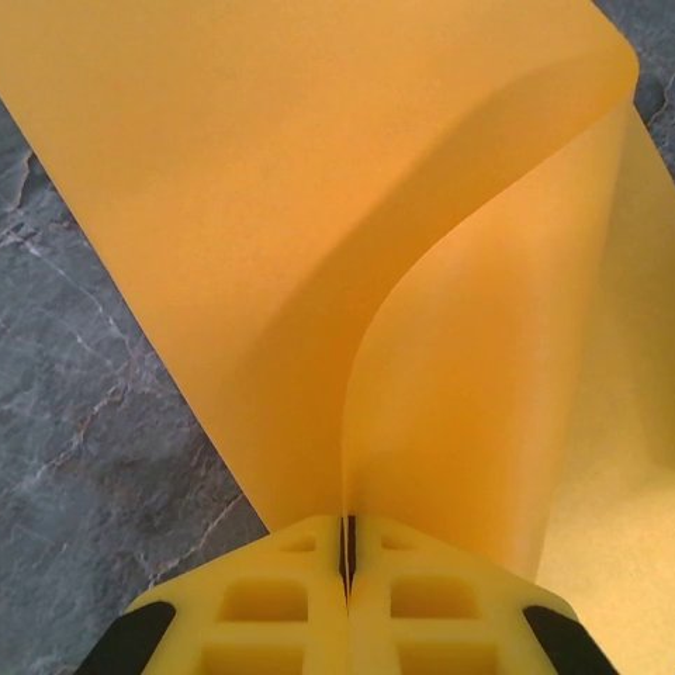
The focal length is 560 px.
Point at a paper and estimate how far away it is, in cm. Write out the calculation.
Location: (345, 204)
Edges: (193, 407), (643, 130)
Span in pixels = √((643 - 193)² + (407 - 130)²) = 528 px
Real span ≈ 9.5 cm
Distance = focal length × real span / span in pixels = 560 × 9.5 / 528 = 10.1 cm
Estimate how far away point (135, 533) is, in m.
0.090
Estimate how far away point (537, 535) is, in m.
0.099
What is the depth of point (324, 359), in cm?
9.3
